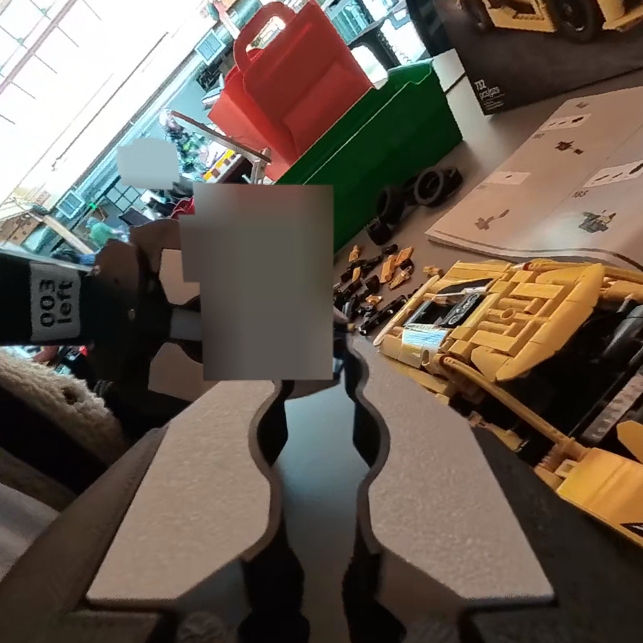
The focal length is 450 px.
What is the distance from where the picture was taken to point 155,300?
22.6cm

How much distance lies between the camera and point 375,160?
62.6 cm

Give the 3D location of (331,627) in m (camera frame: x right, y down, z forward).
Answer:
(0.006, 0.173, 0.229)

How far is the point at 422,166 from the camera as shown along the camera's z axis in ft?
2.111

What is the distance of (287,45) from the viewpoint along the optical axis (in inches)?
43.38

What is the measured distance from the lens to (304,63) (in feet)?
3.682

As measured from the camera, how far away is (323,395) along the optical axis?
419 mm

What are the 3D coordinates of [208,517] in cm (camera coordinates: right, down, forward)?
(-1.9, 3.3, 7.1)

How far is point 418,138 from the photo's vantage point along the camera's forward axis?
62.6 centimetres

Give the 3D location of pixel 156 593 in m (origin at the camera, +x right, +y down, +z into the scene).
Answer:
(-0.024, 0.039, 0.059)

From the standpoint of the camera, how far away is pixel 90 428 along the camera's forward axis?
341 millimetres

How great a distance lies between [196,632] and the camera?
0.174ft
